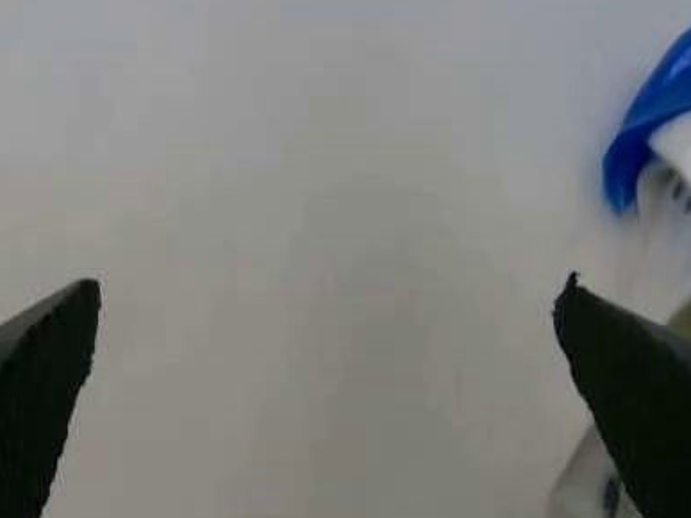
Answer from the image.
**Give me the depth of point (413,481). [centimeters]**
About 49.8 cm.

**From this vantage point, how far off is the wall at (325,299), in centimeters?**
About 47.4 cm.

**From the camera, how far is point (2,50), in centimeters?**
About 43.8 cm.

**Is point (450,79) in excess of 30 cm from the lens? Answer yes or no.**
Yes.

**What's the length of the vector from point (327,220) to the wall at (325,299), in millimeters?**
About 48 mm.

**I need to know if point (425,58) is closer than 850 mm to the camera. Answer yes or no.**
Yes.

